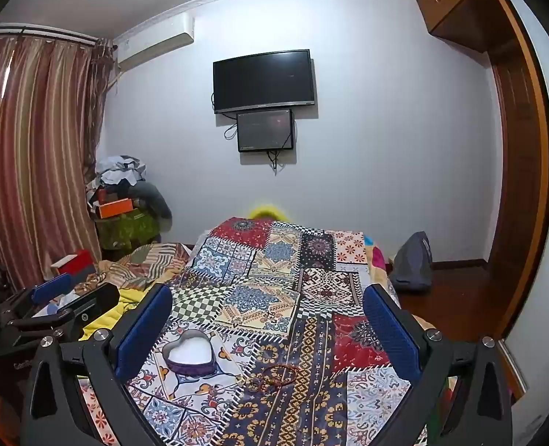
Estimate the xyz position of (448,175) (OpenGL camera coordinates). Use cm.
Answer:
(137.7, 37.4, -136.4)

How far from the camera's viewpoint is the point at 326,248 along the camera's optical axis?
2.927 feet

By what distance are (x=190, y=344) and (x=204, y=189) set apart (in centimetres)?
152.6

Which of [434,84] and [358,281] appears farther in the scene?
[434,84]

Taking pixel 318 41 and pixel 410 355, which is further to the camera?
pixel 318 41

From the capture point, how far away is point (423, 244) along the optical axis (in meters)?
1.393

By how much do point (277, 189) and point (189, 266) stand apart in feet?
3.346

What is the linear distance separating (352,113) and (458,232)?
4.395ft

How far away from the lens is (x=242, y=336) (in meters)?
0.422

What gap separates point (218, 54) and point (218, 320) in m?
1.846

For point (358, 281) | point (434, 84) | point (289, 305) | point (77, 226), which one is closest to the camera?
point (289, 305)

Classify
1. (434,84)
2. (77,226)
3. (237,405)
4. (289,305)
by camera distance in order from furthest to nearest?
1. (77,226)
2. (434,84)
3. (289,305)
4. (237,405)

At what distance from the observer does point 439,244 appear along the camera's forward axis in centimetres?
154.1

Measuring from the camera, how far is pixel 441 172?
4.508ft

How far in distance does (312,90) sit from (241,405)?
162.5 centimetres

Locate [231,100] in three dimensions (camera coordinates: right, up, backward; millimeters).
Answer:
(-304, 881, -1440)

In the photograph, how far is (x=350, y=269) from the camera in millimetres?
805

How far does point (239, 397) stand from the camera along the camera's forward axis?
0.288 metres

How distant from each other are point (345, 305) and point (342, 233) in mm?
462

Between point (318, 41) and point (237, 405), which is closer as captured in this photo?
point (237, 405)

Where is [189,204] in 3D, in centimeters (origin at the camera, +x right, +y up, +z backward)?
(-71.7, 15.4, -181.6)

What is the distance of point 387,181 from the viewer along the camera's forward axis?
58.75 inches

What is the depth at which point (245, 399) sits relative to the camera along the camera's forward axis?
28.3cm
